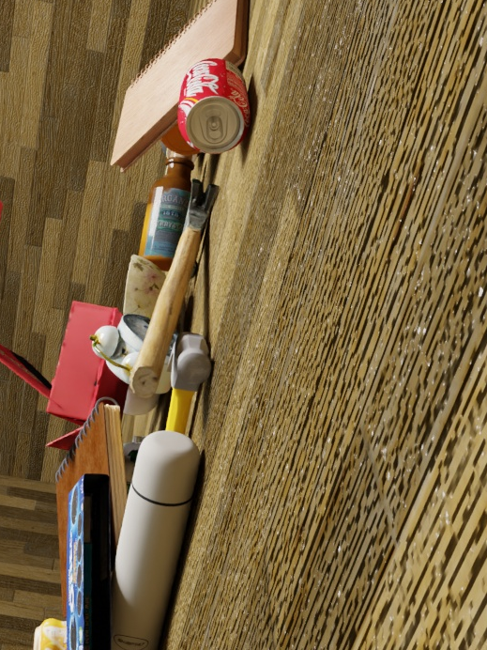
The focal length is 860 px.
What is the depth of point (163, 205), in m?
1.092
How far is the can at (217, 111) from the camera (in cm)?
78.4
